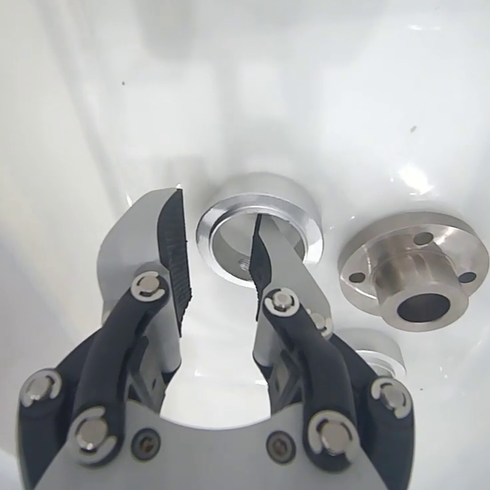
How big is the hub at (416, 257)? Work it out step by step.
Actual size ≈ 4.5 cm
Edges: (384, 320), (440, 213)
Apparent size = √((440 − 384)² + (320 − 213)²) = 121 px
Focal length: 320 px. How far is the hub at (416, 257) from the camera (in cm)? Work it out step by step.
Depth = focal length × actual size ÷ apparent size = 320 × 4.5 ÷ 121 = 11.9 cm
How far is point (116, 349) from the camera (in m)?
0.07
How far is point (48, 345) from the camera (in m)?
0.20
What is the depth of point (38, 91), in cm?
11.5
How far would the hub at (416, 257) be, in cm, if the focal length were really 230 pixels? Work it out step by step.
Depth = focal length × actual size ÷ apparent size = 230 × 4.5 ÷ 121 = 8.6 cm
